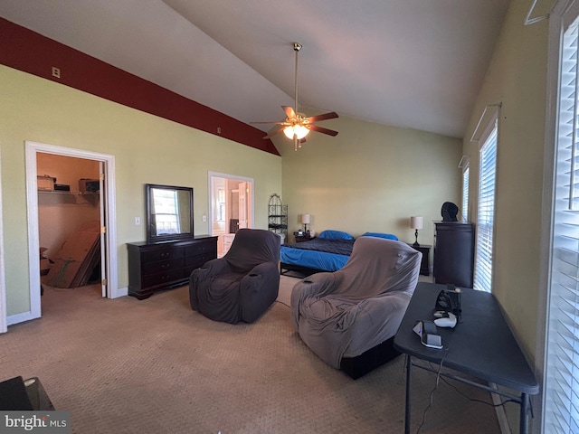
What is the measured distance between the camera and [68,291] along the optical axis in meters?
4.10

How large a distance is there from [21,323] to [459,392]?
4.53m

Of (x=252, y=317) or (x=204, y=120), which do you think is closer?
(x=252, y=317)

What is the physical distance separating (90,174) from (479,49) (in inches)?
259

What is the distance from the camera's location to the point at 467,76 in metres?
2.51

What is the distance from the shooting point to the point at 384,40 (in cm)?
231

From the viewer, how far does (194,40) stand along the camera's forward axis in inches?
141

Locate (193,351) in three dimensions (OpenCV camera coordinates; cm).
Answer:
(-92, 128, 244)

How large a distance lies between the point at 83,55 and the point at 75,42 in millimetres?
190

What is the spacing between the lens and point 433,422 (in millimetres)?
1651

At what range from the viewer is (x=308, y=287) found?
2691 mm

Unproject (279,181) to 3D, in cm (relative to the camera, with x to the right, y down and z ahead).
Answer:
(-29, -101, 719)

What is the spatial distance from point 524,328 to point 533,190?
68cm

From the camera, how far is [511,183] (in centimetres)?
152

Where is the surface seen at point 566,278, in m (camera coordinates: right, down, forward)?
(1.00, 0.22, 0.92)

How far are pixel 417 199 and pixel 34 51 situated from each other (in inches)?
255

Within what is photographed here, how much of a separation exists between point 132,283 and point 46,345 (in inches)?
56.9

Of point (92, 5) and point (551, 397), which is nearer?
point (551, 397)

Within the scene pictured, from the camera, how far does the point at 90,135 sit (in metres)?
3.51

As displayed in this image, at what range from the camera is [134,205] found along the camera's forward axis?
407 centimetres

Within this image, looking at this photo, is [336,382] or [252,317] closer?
[336,382]

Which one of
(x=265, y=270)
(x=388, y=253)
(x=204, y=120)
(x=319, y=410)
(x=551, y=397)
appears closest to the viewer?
(x=551, y=397)

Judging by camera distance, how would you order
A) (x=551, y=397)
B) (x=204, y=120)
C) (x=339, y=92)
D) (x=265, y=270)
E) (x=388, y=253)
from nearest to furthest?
(x=551, y=397), (x=388, y=253), (x=265, y=270), (x=339, y=92), (x=204, y=120)
